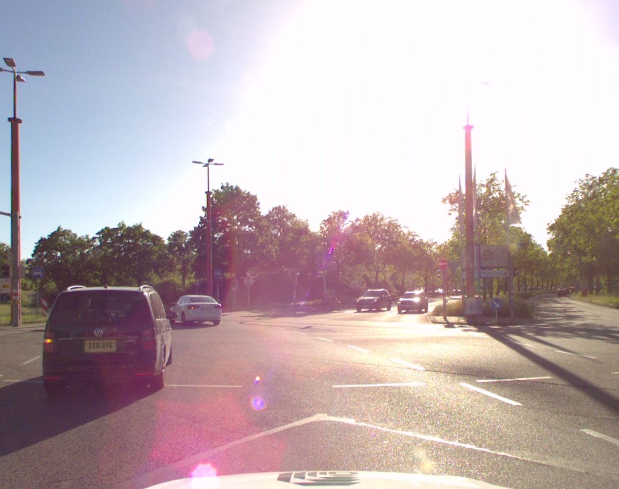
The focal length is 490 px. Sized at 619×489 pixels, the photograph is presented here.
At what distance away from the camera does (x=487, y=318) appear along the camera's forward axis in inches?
1043

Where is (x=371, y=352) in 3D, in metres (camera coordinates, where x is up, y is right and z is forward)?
(-2.42, 1.40, 10.92)

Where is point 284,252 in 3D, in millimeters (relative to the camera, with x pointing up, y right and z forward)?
(-1231, -3538, 71114)

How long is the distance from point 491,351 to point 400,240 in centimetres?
6301

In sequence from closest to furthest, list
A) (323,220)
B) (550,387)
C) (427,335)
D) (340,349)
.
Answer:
1. (550,387)
2. (340,349)
3. (427,335)
4. (323,220)

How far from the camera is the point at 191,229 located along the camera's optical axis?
60.2 meters

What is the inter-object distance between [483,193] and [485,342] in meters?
29.6

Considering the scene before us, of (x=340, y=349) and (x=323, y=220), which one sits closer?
(x=340, y=349)

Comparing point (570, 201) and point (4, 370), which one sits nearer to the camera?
point (4, 370)

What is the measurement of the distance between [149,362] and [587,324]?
19.1m

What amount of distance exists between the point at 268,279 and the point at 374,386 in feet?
188

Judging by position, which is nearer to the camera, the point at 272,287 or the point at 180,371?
the point at 180,371

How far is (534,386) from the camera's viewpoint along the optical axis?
689 cm

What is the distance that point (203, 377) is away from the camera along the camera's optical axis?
8.27 metres

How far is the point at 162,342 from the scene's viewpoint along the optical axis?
7.38 metres

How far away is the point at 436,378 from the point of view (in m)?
7.67

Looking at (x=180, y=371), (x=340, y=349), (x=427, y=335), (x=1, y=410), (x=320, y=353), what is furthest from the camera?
(x=427, y=335)

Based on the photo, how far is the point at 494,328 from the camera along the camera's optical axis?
18553 millimetres

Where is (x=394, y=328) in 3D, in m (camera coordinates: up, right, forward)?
(-3.28, 3.37, 19.07)

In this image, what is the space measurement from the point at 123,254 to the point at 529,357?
212 ft

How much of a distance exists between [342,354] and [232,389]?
4.09 meters

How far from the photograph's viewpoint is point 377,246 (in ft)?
233

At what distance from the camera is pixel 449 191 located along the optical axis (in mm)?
42028
